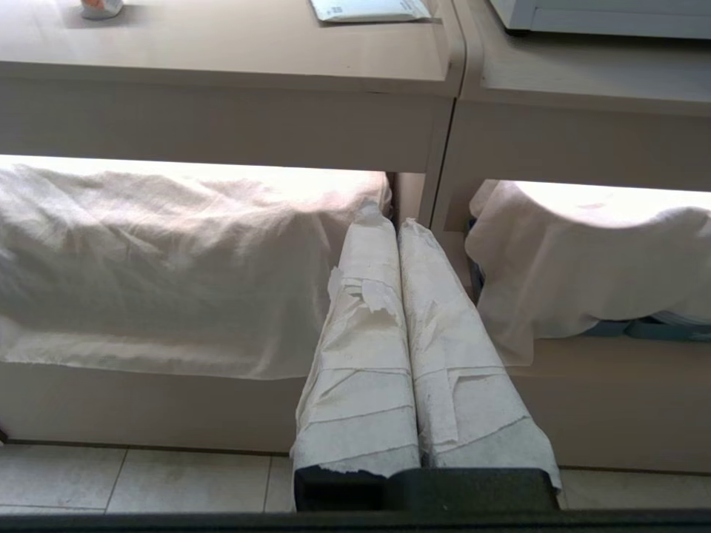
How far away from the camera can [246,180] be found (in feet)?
2.508

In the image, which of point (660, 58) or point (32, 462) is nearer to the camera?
point (660, 58)

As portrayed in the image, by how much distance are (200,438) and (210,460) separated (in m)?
0.083

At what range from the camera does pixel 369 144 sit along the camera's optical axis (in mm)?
476

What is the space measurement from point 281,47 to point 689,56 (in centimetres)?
40.7

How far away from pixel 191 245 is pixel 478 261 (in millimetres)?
473

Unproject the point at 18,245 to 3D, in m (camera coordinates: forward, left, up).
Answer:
(0.755, 0.533, 0.033)

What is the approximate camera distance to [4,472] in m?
1.030

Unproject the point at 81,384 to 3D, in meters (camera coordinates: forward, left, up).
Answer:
(0.854, 0.491, -0.212)

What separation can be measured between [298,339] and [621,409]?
1.958 feet

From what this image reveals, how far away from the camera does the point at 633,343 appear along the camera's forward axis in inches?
32.91

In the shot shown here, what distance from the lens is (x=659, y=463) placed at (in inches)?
40.61

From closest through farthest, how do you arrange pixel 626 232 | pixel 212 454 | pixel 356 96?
pixel 356 96 < pixel 626 232 < pixel 212 454

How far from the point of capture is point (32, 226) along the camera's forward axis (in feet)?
2.448

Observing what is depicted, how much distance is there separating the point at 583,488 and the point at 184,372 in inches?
34.79

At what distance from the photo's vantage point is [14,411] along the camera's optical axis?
0.943 metres

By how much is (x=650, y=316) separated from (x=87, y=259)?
3.080 feet

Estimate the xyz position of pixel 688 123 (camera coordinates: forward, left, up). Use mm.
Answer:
(442, -308, 132)

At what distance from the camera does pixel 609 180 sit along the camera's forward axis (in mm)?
499

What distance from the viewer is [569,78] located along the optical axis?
1.445 ft

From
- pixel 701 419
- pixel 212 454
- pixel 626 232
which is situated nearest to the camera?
pixel 626 232

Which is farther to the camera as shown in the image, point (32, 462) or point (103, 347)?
point (32, 462)

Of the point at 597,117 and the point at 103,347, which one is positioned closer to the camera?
the point at 597,117
